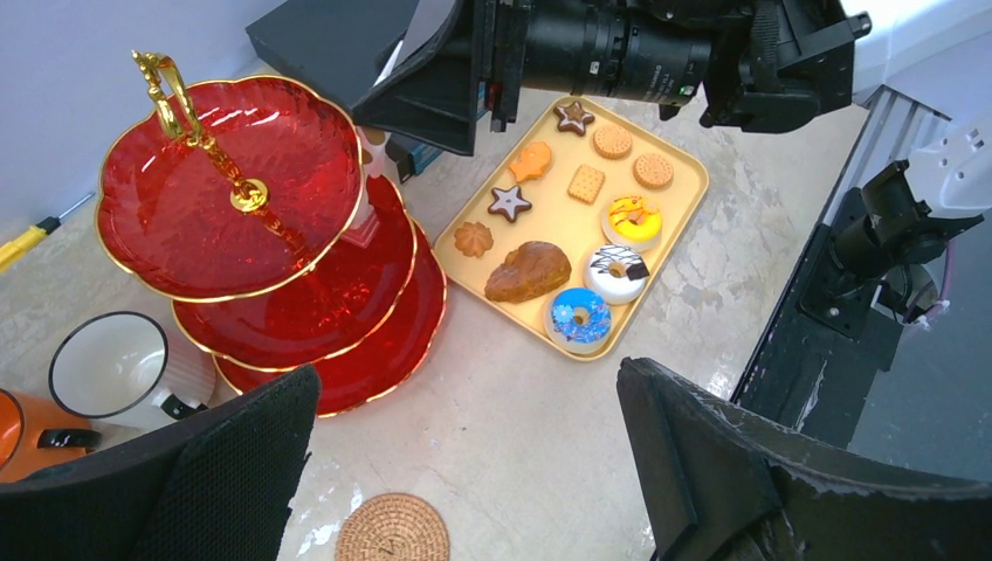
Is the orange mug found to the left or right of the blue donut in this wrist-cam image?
Left.
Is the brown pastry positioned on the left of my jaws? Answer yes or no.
No.
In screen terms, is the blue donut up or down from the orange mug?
Up.
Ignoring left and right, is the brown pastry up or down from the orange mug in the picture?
Up.
